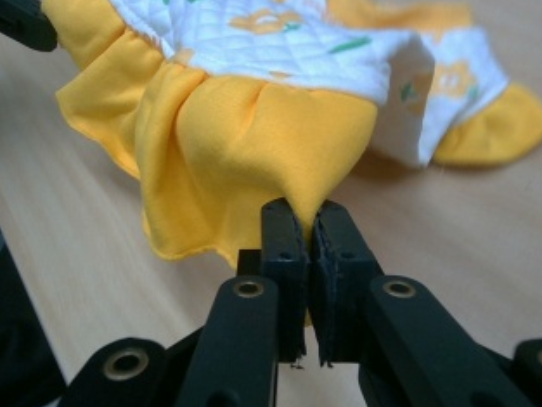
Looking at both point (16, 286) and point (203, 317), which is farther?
point (16, 286)

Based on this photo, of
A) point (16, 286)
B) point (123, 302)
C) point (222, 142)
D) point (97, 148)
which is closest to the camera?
point (222, 142)

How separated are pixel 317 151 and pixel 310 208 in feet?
0.059

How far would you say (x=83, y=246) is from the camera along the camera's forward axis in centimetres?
22.0

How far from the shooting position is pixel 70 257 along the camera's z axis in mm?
218

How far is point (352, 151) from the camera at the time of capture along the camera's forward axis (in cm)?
11.3

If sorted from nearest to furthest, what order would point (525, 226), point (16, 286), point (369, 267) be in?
point (369, 267) < point (525, 226) < point (16, 286)

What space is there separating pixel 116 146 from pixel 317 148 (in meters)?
0.143

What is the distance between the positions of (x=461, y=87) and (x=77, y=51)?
20.5 centimetres

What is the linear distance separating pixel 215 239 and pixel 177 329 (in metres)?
0.053

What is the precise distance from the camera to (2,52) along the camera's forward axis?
38.6 cm

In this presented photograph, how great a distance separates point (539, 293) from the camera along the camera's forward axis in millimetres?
155

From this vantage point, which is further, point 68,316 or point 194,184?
point 68,316

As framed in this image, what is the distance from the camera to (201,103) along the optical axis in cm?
11.9

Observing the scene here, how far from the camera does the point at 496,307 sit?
0.511ft

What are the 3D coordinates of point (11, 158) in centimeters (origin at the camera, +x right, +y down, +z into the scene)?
(-19.8, -3.4, 28.3)

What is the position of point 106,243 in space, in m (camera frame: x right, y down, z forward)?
(-0.096, 0.023, 0.218)

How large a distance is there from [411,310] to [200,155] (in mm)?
81

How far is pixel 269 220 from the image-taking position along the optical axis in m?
0.093

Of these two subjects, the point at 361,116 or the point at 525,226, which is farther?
the point at 525,226

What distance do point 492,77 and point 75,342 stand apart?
26.0cm

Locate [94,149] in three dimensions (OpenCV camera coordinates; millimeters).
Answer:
(-126, -38, 267)

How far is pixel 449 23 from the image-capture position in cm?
22.1
